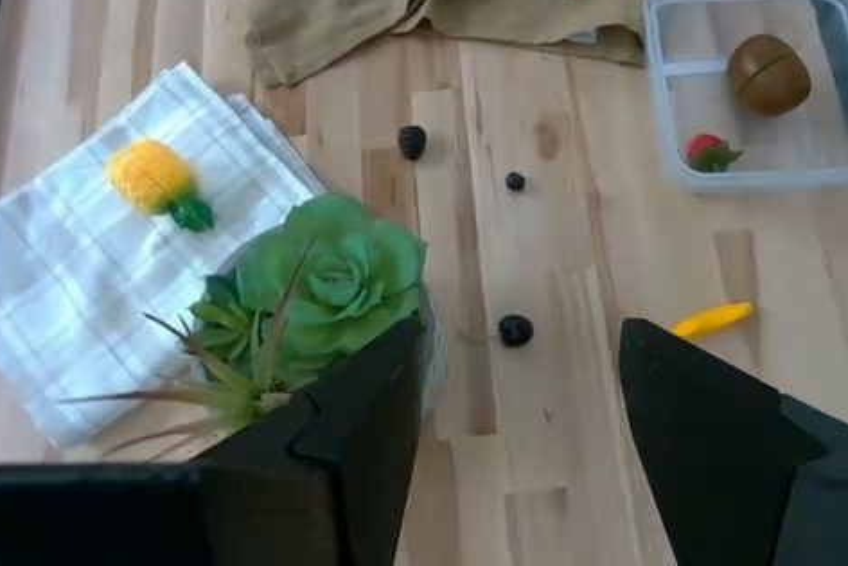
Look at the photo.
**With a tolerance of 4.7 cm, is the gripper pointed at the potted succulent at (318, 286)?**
no

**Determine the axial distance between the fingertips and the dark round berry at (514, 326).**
27.9 cm

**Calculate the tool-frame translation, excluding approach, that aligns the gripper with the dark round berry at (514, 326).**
1.4 cm to the right / 14.1 cm down

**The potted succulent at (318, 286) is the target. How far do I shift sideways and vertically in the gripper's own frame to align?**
9.1 cm to the left / 6.1 cm down

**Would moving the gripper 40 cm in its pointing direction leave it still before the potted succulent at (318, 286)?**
no

